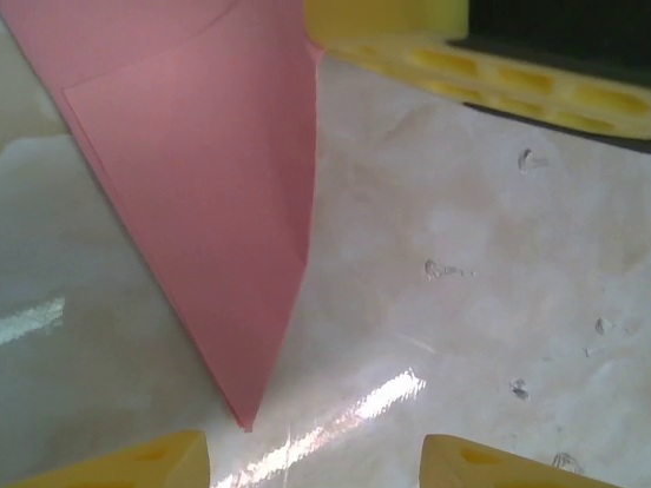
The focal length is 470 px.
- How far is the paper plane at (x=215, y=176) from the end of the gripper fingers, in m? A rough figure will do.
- 0.07 meters
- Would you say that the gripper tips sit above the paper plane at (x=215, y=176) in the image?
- no
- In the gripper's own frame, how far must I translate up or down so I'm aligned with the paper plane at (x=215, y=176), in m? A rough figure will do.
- up 0.04 meters
